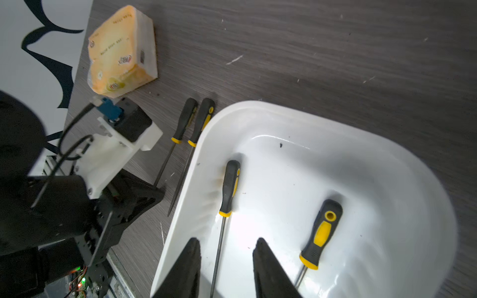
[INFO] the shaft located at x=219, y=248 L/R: left
